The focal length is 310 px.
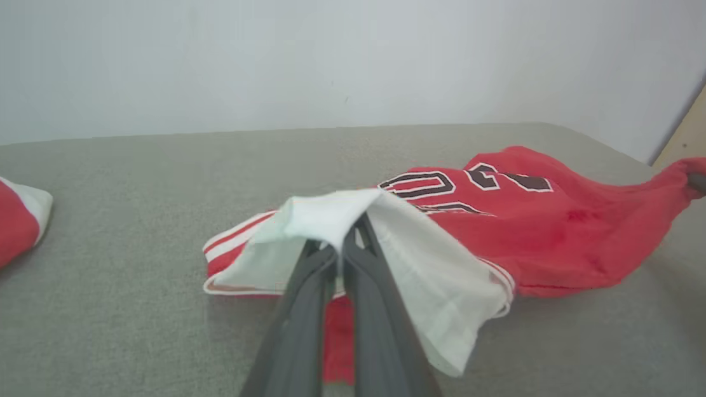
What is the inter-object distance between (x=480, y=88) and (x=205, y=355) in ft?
2.587

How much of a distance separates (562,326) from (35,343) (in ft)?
1.151

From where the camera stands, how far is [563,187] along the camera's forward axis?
334mm

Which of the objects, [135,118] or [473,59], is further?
[473,59]

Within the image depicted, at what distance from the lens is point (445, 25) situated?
25.16 inches

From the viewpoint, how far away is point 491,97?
2.554 feet

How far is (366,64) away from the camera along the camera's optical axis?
0.623 metres

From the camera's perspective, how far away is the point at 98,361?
0.523ft

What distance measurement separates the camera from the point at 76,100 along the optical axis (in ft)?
1.542

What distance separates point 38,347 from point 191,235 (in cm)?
11.4

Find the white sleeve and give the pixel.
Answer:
(336, 213)

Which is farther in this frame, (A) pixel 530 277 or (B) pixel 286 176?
(B) pixel 286 176

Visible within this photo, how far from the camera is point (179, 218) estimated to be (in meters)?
0.255

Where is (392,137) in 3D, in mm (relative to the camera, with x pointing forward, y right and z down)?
(471, 60, -93)

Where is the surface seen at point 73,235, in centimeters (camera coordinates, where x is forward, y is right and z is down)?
(22.4, -22.2, 2.9)

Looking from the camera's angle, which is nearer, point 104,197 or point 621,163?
point 104,197

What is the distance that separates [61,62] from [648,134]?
66.26 inches

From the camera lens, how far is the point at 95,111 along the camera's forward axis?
489mm
